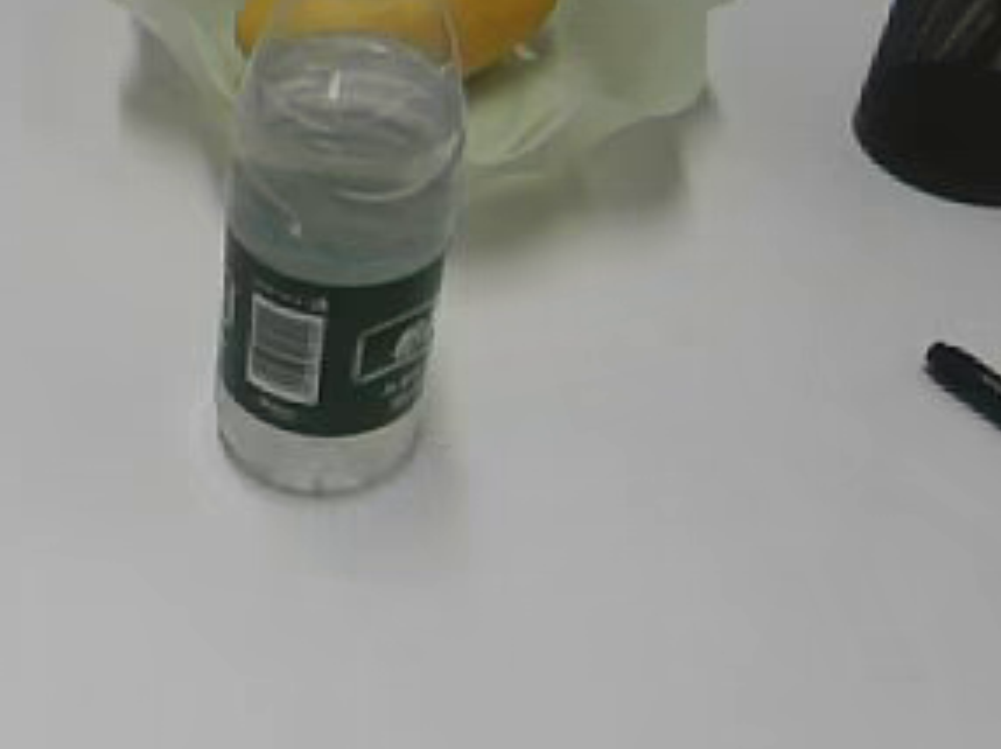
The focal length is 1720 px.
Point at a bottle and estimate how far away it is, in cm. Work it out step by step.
Position in the image: (351, 103)
Edges: (235, 152), (458, 169)
Span in the image = sqrt((458 - 235)**2 + (169 - 152)**2) = 224 px
True span ~ 5.4 cm
Depth = focal length * true span / span in the image = 1720 * 5.4 / 224 = 41.5 cm
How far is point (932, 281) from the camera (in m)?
0.562
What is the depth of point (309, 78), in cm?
40.1
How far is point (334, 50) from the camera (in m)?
0.399
